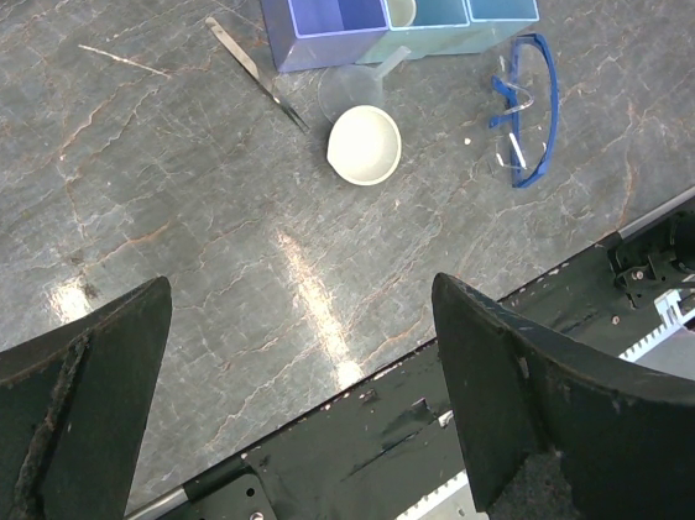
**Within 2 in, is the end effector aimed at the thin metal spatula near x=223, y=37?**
nope

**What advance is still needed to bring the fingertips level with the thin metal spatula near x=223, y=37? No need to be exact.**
About 29 cm, forward only.

